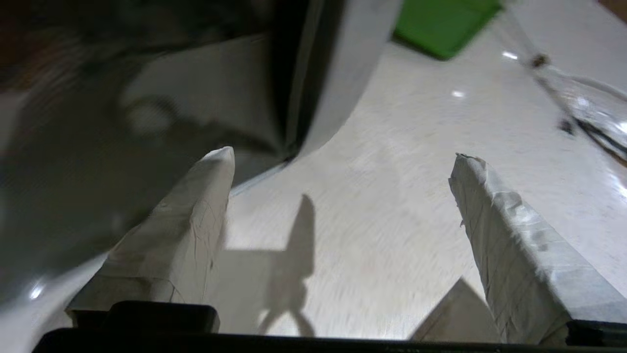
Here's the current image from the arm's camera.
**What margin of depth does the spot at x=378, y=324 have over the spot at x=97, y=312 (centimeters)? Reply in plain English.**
22 cm.

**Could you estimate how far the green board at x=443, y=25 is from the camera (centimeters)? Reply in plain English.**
44 cm from the camera.

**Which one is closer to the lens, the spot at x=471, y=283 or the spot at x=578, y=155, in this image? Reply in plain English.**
The spot at x=471, y=283 is the nearer one.

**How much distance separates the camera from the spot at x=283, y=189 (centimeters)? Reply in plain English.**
It's 32 cm away.

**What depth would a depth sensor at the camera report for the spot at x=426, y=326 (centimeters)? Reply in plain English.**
29 cm or so.

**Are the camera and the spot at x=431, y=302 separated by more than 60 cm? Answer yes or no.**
No

